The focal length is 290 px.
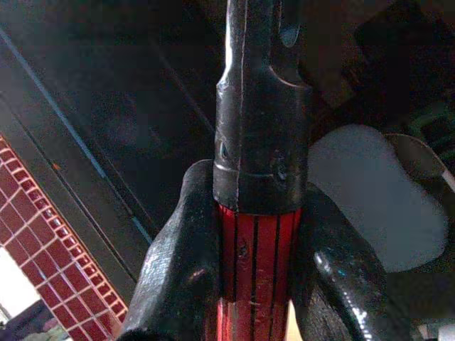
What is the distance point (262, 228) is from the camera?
65mm

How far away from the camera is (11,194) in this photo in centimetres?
52.0

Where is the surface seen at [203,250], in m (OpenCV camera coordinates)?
(-0.005, 0.017, 0.060)

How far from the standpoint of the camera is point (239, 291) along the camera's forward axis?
7.3cm

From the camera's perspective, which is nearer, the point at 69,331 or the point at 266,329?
the point at 266,329

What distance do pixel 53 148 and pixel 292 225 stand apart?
0.631 meters

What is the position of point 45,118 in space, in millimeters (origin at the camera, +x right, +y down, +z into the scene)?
(-387, -109, 603)

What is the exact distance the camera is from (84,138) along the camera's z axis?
0.640m

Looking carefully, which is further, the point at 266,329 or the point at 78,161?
the point at 78,161

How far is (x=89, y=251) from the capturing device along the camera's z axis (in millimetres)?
513

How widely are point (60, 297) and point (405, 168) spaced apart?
2.980 ft

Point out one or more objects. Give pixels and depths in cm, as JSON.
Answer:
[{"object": "red-and-black dustpan handle", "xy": [258, 177], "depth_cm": 6.2}]

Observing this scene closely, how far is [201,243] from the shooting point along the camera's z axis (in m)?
0.061

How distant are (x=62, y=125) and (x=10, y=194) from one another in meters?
0.180

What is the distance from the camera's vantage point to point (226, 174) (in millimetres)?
64

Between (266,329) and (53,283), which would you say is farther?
(53,283)

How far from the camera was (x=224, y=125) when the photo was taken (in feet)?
0.207

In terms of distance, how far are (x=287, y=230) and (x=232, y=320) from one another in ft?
0.106
